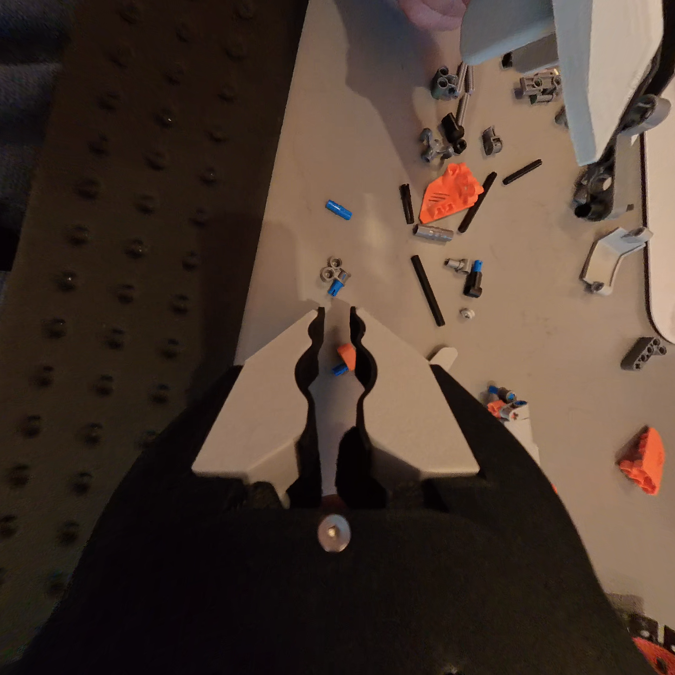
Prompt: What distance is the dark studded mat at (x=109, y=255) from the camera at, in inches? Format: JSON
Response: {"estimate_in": 5.1}

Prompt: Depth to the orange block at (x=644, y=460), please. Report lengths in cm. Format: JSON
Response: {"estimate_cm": 18.9}

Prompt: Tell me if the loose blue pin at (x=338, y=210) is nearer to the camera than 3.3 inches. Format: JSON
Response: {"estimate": false}

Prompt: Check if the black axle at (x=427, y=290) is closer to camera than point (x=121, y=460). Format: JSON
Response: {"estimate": false}

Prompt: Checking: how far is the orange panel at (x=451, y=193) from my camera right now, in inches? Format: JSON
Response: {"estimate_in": 7.2}

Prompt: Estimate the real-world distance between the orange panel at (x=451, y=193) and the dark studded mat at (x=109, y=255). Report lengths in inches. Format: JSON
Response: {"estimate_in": 7.6}

